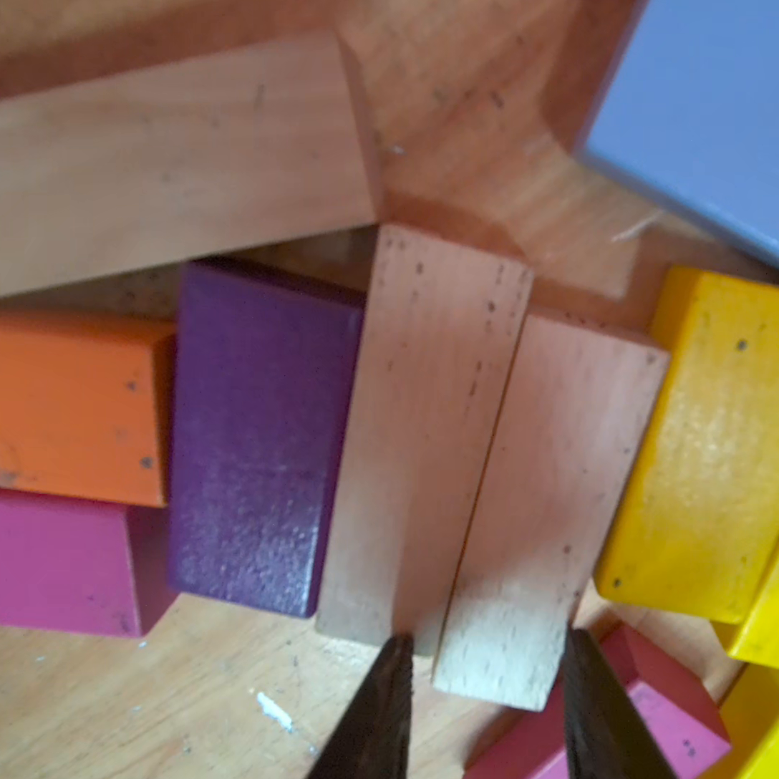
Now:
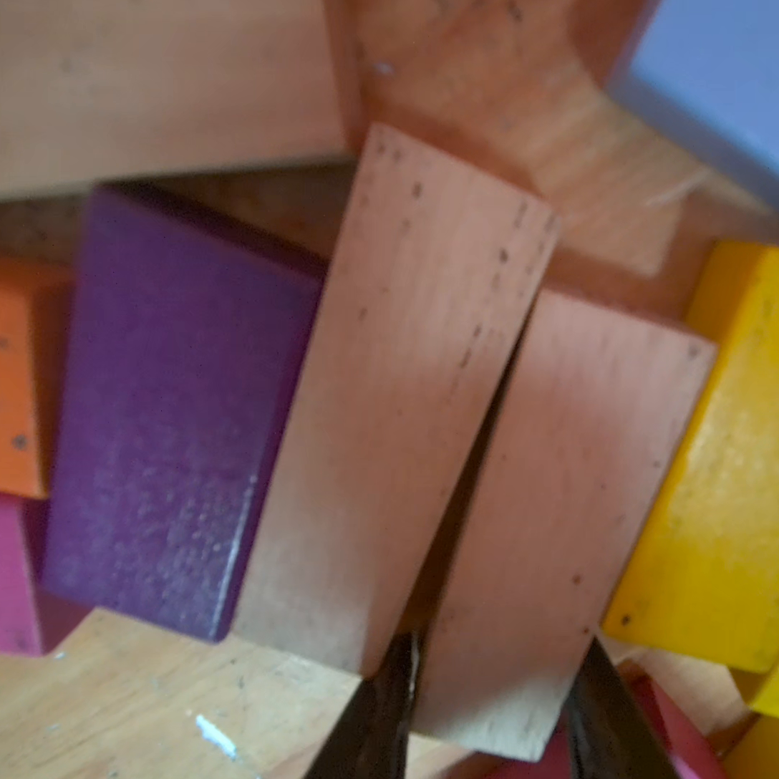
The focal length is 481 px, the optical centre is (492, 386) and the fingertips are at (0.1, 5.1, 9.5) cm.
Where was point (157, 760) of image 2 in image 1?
[224, 735]
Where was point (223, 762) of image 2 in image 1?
[281, 734]
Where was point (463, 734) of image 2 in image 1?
[477, 689]
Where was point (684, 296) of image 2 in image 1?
[647, 311]
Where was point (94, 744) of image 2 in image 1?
[171, 723]
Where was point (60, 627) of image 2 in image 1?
[154, 612]
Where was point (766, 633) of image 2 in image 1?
[736, 588]
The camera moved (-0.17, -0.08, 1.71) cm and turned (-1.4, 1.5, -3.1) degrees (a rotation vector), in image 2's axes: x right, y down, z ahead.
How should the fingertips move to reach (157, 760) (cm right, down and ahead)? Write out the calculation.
Same point in image 1: (224, 735)
Lens distortion: small
With the camera's turn undone = (224, 735) rotated by (1.4, -1.5, 3.1) degrees = (194, 707)
Disparity in y = 707 - 760 = -53 px
Pixels from centre = 707 - 386 = 321 px
Depth = (focal length * move down - pixels from centre * move ahead) / disparity = (481 * (-0.08) - 321 * 1.71) / (-53) = (-38.48 - 548.91) / (-53) = -587.39 / (-53) = 11.1 cm
Right of the camera ≈ -7.7 cm
Down from the camera ≈ 8.1 cm
Offset = (right, down, depth) - fingertips = (-7.7, 8.1, 11.1) - (0.1, 5.1, 9.5) = (-7.8, 3.0, 1.6) cm
Is that point where the fingertips would close? no
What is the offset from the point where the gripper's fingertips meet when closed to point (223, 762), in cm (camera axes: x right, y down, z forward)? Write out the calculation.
Same point in image 1: (281, 734)
Lens distortion: small
With the camera's turn undone = (281, 734) rotated by (1.4, -1.5, 3.1) degrees = (251, 708)
Disparity in y = 708 - 762 = -54 px
Pixels from centre = 708 - 386 = 322 px
Depth = (focal length * move down - pixels from centre * move ahead) / disparity = (481 * (-0.08) - 322 * 1.71) / (-54) = (-38.48 - 550.62) / (-54) = -589.1 / (-54) = 10.9 cm
Right of the camera ≈ -6.1 cm
Down from the camera ≈ 8.0 cm
Offset = (right, down, depth) - fingertips = (-6.1, 8.0, 10.9) - (0.1, 5.1, 9.5) = (-6.2, 2.9, 1.4) cm
Is that point where the fingertips would close? no
